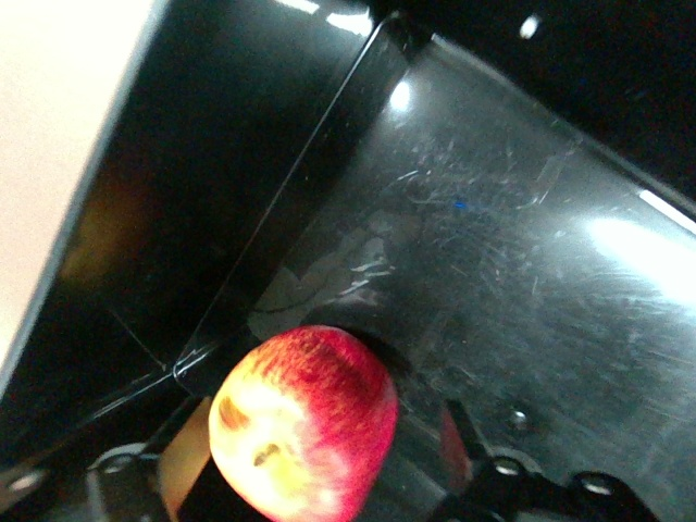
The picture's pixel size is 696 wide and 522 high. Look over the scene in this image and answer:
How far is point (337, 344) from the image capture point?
0.161 meters

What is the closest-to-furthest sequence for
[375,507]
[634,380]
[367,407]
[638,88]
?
[638,88] → [367,407] → [634,380] → [375,507]

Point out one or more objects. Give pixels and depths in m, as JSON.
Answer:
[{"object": "apple", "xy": [305, 424], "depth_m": 0.135}]

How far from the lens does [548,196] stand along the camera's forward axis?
6.65 inches

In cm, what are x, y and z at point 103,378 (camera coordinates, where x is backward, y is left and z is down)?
(-18.8, 11.1, 5.1)

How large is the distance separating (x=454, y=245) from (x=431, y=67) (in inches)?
2.95

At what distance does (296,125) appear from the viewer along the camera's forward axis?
0.178 metres

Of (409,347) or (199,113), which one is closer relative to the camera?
(199,113)

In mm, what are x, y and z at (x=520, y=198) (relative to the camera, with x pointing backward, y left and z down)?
(-172, -69, -28)

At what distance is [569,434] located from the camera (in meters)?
0.183

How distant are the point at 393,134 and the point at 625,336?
0.419 ft

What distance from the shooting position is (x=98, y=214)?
4.68 inches

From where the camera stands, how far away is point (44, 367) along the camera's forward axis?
14.5 centimetres

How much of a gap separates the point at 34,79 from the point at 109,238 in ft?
0.589

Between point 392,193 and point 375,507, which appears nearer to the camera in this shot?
point 392,193

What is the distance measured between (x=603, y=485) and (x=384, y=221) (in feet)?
0.413

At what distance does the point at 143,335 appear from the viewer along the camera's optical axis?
19.2 centimetres

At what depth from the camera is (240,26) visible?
11.6 centimetres
